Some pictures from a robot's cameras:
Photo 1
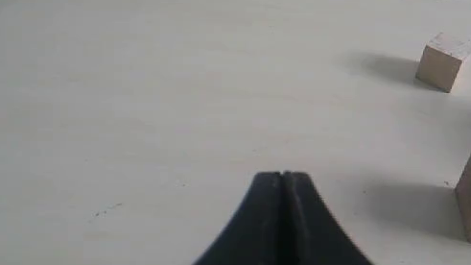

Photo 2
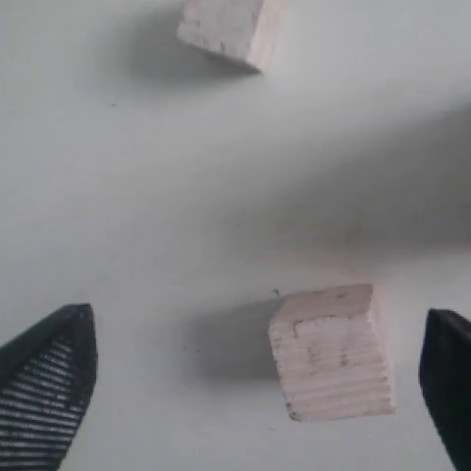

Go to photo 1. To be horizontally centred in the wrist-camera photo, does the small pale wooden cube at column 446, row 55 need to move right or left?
Left
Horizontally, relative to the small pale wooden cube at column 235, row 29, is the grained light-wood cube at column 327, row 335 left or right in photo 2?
Right
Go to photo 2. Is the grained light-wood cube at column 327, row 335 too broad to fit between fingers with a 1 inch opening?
Yes
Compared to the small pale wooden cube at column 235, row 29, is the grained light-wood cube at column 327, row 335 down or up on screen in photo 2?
Down
